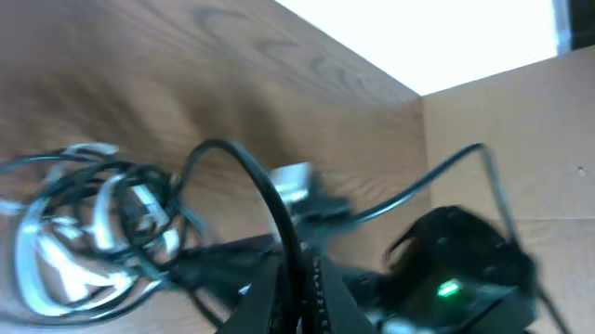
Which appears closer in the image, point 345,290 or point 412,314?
point 345,290

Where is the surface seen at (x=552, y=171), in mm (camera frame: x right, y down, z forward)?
(633, 9, 747)

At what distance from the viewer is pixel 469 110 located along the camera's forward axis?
35.22 inches

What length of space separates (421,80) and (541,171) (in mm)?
390

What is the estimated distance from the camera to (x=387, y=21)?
60.5 centimetres

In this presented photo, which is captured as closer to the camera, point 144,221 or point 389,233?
point 144,221

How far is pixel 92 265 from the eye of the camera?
0.28m

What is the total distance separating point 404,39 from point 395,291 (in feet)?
2.04

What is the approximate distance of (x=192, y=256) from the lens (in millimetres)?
239

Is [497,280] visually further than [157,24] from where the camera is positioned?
No

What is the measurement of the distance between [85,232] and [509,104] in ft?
3.21

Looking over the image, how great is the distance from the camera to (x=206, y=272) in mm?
226

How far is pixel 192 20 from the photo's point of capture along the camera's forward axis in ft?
1.33

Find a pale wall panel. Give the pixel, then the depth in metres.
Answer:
[521, 122], 0.802 metres

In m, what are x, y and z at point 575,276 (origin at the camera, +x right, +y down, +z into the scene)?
(0.647, 0.256, 0.703)

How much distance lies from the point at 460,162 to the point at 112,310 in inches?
35.85

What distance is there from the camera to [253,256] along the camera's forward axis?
0.740 feet

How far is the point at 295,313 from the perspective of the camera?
0.249 feet
